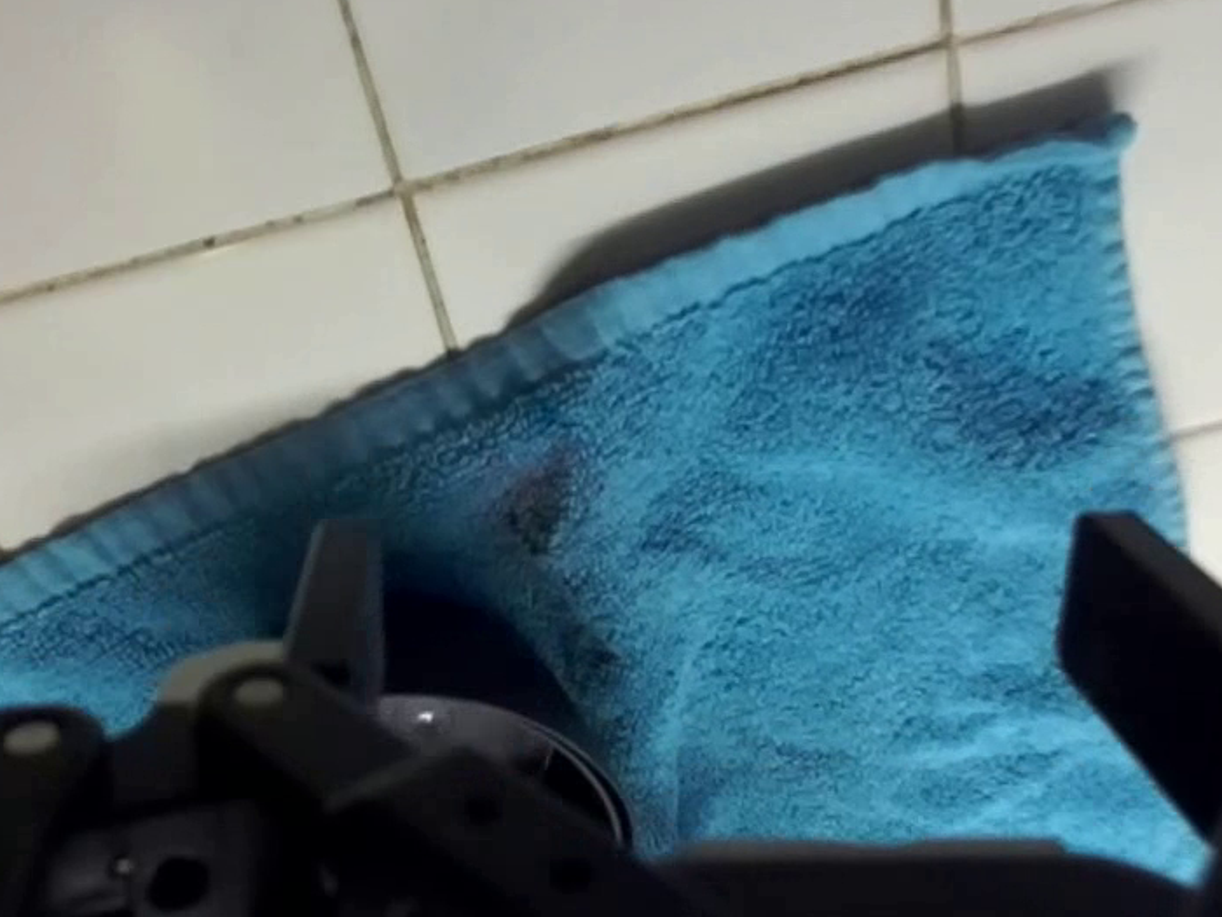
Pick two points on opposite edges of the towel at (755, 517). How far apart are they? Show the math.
Physical span ~ 27.0 cm
Endpoints: (14, 556), (1179, 495)
Span in pixels = sqrt((1179 - 14)**2 + (556 - 495)**2) = 1167 px
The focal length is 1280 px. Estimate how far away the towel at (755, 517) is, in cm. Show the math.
Depth = focal length * physical span / span in pixels = 1280 * 27.0 / 1167 = 29.6 cm
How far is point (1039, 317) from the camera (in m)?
0.276
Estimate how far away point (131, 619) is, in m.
0.295
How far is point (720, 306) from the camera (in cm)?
26.7
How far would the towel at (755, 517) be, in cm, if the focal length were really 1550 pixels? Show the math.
Depth = focal length * physical span / span in pixels = 1550 * 27.0 / 1167 = 35.9 cm
